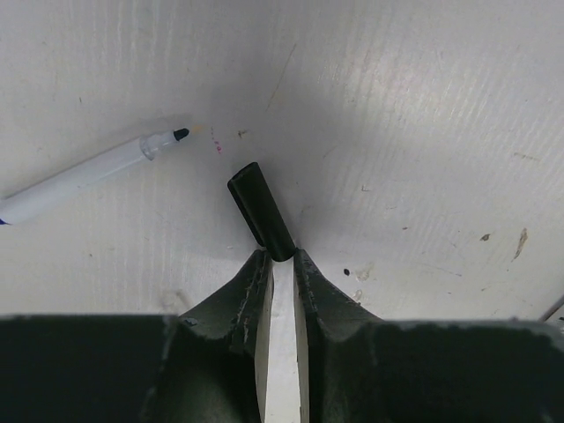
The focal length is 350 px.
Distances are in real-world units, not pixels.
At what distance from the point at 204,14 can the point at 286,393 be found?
0.19m

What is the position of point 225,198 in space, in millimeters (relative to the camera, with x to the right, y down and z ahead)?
(-23, -6, 138)

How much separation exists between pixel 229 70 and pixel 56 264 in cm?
11.7

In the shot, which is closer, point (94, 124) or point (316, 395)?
point (316, 395)

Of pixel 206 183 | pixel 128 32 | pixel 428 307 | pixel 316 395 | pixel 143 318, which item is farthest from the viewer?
pixel 428 307

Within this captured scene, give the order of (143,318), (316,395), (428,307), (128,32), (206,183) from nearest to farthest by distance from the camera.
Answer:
(143,318) → (316,395) → (128,32) → (206,183) → (428,307)

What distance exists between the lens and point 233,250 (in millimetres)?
150

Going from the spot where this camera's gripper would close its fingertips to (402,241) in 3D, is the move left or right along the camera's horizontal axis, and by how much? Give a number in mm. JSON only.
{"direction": "right", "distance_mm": 51}

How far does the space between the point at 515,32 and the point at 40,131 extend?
6.52 inches

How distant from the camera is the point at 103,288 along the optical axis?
16.1 cm

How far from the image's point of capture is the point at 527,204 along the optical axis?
0.14m

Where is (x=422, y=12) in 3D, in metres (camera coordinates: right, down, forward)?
(0.043, -0.063, 0.106)

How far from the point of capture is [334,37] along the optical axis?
109 millimetres

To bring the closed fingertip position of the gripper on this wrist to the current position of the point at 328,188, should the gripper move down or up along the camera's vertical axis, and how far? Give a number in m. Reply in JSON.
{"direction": "up", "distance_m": 0.028}

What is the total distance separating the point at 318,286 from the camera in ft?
0.33

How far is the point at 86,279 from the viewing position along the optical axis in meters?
0.16

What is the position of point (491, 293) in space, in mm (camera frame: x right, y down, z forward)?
(98, 37, 160)

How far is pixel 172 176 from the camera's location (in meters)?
0.13

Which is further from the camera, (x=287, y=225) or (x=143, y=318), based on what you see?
(x=287, y=225)

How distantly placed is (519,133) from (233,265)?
0.403 feet

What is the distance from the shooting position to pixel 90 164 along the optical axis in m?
0.13

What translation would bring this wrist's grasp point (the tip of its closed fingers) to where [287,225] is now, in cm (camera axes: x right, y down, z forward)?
(0.2, -1.4, -0.6)

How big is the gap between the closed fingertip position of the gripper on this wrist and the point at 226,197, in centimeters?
3.5

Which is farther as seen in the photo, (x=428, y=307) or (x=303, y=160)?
(x=428, y=307)

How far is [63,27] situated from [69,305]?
0.12 m

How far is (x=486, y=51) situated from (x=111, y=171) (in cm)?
13.5

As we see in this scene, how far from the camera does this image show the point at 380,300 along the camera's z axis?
0.16 metres
